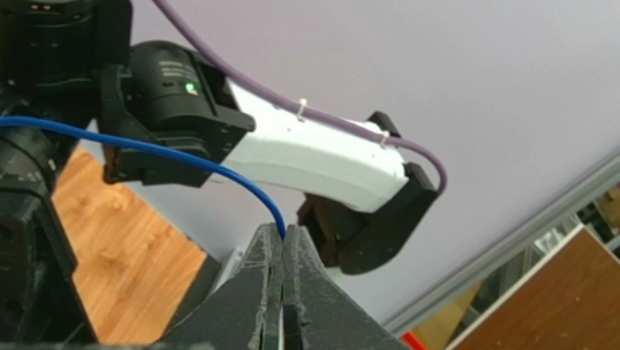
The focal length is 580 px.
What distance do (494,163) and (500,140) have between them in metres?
0.037

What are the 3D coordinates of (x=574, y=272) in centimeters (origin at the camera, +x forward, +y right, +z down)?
(241.1, 107.7, 39.7)

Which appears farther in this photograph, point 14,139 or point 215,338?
point 14,139

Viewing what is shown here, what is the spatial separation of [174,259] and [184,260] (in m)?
0.021

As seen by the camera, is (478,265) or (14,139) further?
(478,265)

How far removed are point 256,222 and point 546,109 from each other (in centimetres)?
49.2

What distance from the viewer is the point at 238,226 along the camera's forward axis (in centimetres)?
100.1

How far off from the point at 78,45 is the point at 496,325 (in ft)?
8.275

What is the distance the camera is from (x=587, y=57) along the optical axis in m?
0.812

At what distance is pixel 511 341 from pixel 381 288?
1751 mm

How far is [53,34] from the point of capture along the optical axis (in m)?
0.254

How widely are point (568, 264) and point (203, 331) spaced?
8.482 feet

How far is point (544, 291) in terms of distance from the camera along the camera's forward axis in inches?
96.34

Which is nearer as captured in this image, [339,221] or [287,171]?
[287,171]

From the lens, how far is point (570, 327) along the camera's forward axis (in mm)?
2458

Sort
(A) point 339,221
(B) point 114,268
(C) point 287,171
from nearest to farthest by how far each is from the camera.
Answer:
(C) point 287,171 < (A) point 339,221 < (B) point 114,268

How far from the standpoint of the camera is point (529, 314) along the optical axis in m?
2.478

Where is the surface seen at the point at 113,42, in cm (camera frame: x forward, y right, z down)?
(28.5, -9.9, -6.6)

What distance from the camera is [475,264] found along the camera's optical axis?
3.097 feet

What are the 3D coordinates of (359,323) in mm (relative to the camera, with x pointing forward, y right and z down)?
(85, 7, 21)

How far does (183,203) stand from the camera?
0.984m

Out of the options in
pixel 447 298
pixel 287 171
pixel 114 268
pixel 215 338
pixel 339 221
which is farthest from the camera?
pixel 447 298

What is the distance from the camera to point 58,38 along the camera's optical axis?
25.7cm
